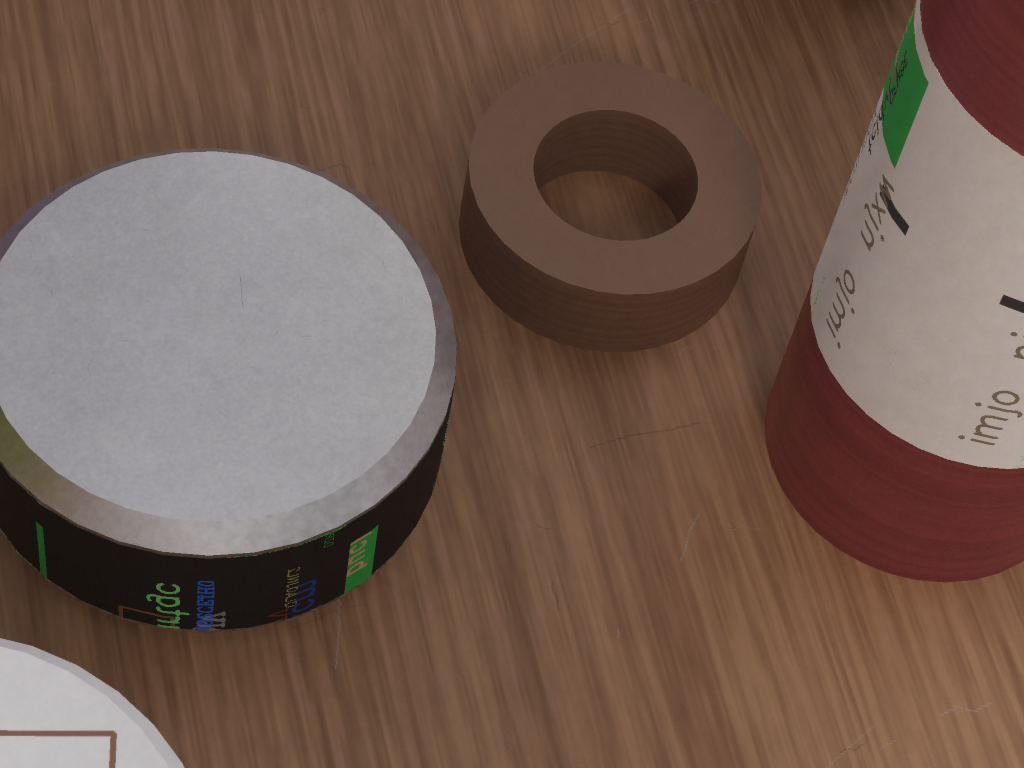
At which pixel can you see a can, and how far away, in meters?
[216, 388], 0.404 meters

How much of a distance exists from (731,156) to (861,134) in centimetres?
4.5

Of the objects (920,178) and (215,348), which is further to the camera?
(215,348)

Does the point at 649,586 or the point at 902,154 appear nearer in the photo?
the point at 902,154

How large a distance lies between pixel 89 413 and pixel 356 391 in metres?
0.045

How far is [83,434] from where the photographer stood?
0.396 metres

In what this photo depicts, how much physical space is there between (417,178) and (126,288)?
0.085 m

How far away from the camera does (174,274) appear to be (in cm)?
41.6

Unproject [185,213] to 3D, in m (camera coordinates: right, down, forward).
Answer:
(-0.058, -0.030, 0.423)

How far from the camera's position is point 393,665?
0.418m

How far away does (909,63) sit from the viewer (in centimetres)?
36.4

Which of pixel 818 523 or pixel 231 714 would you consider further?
pixel 818 523

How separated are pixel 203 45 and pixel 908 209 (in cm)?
17.6

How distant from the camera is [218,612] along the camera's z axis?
40.7 centimetres

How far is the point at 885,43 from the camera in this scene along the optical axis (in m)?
0.514

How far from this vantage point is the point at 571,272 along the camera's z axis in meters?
0.446

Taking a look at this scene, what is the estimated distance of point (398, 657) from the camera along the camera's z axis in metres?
0.419

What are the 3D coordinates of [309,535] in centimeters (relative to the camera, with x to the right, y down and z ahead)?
(-3.3, 2.5, 39.4)
